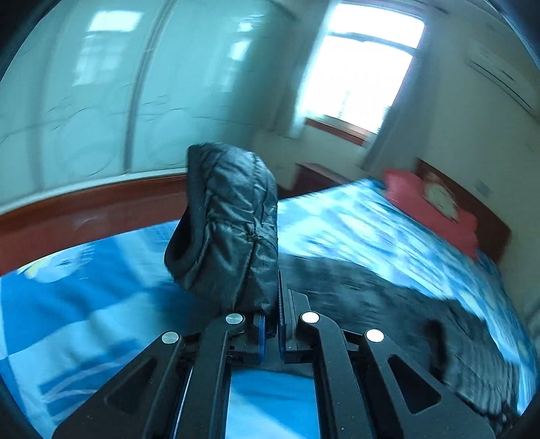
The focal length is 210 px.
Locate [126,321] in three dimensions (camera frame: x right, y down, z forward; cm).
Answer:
(-15.2, 9.8, 15.9)

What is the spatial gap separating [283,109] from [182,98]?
100.1cm

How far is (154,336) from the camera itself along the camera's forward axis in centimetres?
16.0

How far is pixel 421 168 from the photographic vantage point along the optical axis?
1299 millimetres

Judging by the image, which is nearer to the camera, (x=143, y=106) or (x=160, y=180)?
(x=143, y=106)

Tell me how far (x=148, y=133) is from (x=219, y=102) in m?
0.71

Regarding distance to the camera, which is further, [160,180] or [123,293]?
[160,180]

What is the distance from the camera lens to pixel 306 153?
6.278ft

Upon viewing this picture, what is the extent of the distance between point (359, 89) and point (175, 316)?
2217 millimetres

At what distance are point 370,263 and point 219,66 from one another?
1860 mm

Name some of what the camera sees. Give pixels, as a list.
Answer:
- wardrobe [84, 101]
- jacket [405, 304]

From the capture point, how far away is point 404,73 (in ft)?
3.47

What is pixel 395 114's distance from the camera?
124.4 cm

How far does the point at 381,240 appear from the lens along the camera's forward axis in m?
0.57

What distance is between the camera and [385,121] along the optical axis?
1.31 m

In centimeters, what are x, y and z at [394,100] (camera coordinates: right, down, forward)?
(96.0, -99.8, 120.0)

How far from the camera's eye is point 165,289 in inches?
8.40

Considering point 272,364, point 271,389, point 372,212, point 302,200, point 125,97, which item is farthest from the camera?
point 125,97
